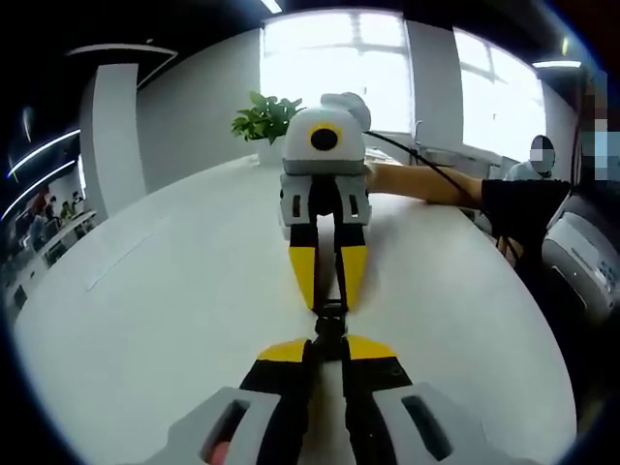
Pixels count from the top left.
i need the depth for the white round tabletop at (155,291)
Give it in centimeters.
16.5 cm
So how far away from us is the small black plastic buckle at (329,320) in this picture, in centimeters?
13.4 cm
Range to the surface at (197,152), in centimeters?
202.6 cm
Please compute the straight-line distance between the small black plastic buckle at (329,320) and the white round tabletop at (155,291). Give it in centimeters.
18.4 cm
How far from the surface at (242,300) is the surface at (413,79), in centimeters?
250.8 cm
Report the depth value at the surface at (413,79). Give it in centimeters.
151.4 cm
